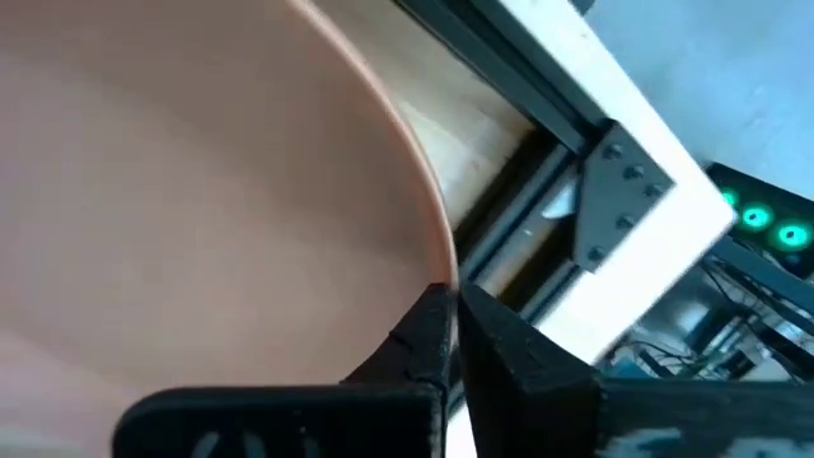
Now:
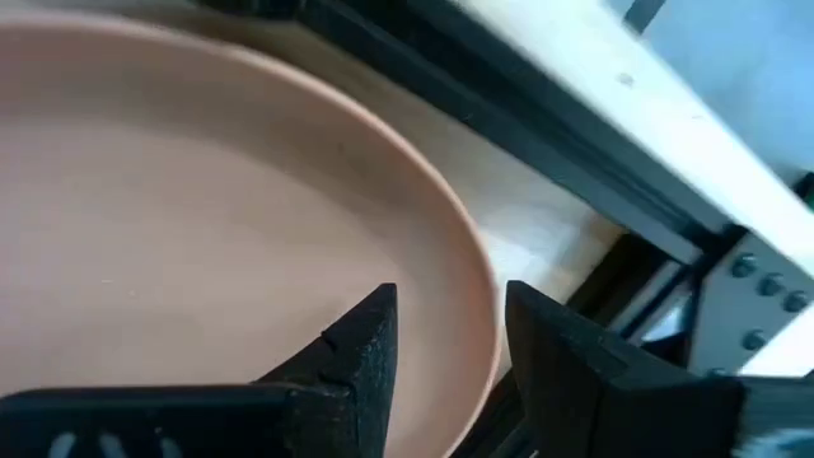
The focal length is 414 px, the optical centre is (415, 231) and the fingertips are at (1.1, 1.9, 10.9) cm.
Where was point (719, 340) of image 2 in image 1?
[598, 222]
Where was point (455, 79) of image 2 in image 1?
out of view
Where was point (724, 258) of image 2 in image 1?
[599, 145]
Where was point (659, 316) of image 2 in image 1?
[554, 194]
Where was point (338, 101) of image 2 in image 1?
out of view
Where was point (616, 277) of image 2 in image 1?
[522, 163]
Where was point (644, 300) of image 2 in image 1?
[541, 179]
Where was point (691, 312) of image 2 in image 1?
[578, 195]
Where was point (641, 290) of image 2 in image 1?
[539, 169]
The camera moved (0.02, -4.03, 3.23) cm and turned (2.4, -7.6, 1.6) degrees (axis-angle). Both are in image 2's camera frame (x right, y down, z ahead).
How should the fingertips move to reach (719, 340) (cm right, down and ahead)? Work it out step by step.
Match in image 1: (598, 222)
Lens distortion: small
Corrected for the turn = (598, 222) rotated by (-2.4, 7.6, -1.6) degrees = (668, 233)
Disparity in y = 233 − 340 = -107 px
Pixels from centre = 233 − 231 = 2 px
Depth = (focal length × move down − pixels from centre × move ahead) ÷ disparity = (414 × (-4.03) − 2 × 3.23) ÷ (-107) = (-1668.42 − 6.46) ÷ (-107) = -1674.88 ÷ (-107) = 15.7 cm
Right of the camera ≈ 11.7 cm
Down from the camera ≈ 4.2 cm
Offset = (right, down, depth) − fingertips = (11.7, 4.2, 15.7) − (1.1, 1.9, 10.9) = (10.6, 2.3, 4.8) cm
Between the fingers? no
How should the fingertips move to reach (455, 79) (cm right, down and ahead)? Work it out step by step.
Match in image 1: out of view, so can't triangulate
Depth ≈ 8.9 cm
Right of the camera = (x − centre x) × depth ÷ focal length = (455 − 415) × 8.9 ÷ 414 = 0.9 cm
Down from the camera = (y − centre y) × depth ÷ focal length = (79 − 231) × 8.9 ÷ 414 = -3.3 cm
Offset = (right, down, depth) − fingertips = (0.9, -3.3, 8.9) − (1.1, 1.9, 10.9) = (-0.2, -5.2, -2.0) cm
Between the fingers? no
